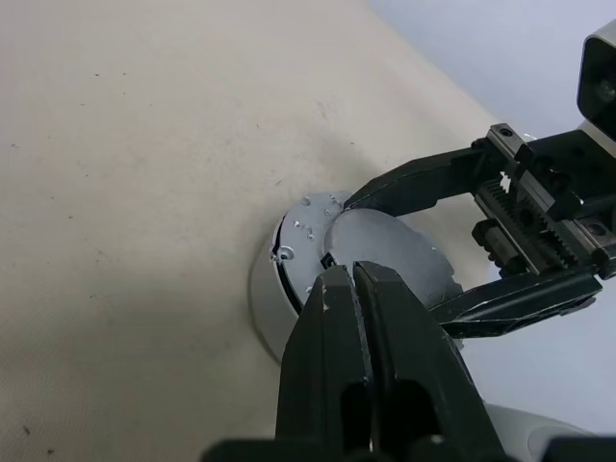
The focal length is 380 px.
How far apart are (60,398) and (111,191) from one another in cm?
7.7

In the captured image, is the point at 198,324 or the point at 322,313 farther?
the point at 198,324

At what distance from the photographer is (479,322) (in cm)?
12.3

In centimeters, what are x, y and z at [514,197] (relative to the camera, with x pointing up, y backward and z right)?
(1.5, -16.0, 8.7)

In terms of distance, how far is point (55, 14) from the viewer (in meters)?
0.185

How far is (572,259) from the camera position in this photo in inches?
5.42

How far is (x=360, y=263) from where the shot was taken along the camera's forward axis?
9.4cm

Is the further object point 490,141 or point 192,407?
point 490,141

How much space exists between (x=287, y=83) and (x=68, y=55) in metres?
0.139

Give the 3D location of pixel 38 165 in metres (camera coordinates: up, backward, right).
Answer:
(0.025, -0.137, -0.098)

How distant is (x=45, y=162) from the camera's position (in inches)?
5.49

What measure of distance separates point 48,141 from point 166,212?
0.165 ft

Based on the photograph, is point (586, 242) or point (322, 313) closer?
point (322, 313)

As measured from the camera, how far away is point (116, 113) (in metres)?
0.171

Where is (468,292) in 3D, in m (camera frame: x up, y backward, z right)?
(-0.020, -0.131, 0.055)

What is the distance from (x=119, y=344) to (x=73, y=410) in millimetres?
21

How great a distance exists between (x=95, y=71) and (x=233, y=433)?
0.170 meters

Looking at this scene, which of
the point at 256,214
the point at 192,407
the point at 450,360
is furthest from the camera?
the point at 256,214

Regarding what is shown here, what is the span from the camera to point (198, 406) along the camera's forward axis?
0.397 ft

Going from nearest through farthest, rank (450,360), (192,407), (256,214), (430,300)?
(450,360) → (192,407) → (430,300) → (256,214)

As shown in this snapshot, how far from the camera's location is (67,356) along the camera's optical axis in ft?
0.360

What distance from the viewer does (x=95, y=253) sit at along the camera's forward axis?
0.131 metres

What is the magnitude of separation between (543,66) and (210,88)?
1.712ft
